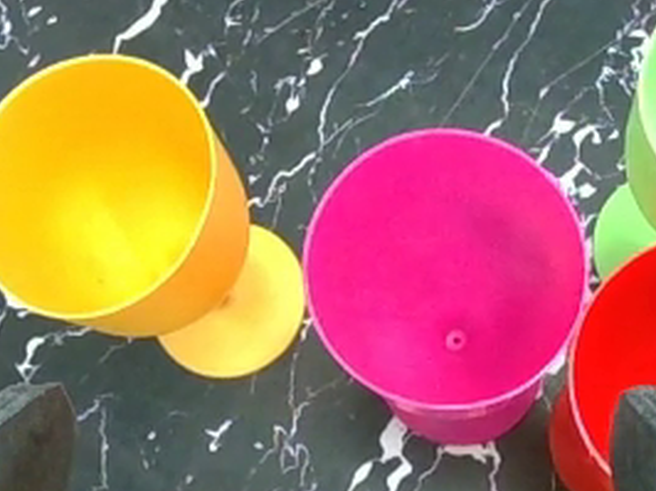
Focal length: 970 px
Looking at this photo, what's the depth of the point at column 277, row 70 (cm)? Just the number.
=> 48.7
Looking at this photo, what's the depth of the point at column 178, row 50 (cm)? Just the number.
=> 49.9
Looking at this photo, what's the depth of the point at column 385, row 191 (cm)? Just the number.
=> 30.6
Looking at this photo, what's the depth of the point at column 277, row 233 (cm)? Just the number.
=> 46.4
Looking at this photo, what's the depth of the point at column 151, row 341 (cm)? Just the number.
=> 45.9
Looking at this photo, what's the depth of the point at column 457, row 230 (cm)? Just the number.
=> 33.4
